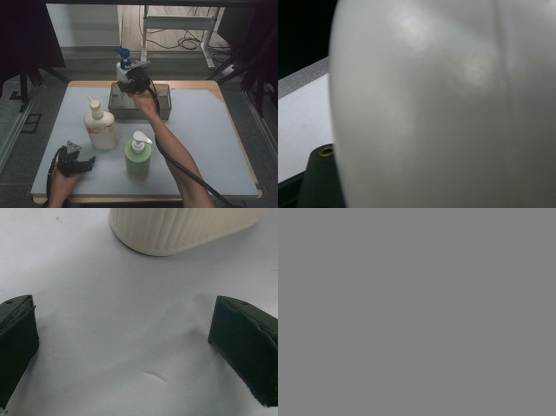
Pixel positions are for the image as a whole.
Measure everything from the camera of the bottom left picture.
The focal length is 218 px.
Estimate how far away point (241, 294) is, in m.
0.114
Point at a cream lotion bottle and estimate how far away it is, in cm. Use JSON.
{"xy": [182, 218], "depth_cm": 9.9}
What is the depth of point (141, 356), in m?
0.100
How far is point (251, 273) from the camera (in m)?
0.119
